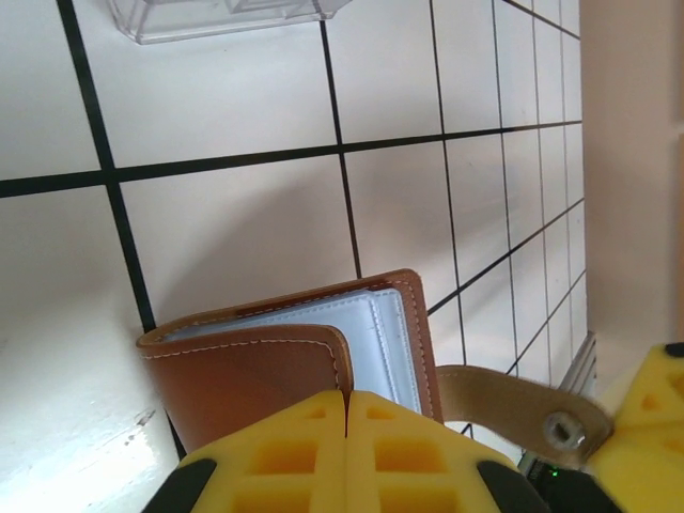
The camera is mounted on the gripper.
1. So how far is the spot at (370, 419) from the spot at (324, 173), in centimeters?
Approximately 12.3 cm.
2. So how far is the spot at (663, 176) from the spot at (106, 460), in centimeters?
Approximately 66.9 cm.
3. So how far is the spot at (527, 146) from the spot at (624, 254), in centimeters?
Approximately 32.5 cm.
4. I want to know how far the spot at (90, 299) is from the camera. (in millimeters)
Approximately 113 mm.
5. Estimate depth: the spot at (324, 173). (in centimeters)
Approximately 18.1 cm.
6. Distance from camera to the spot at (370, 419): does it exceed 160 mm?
Nope.
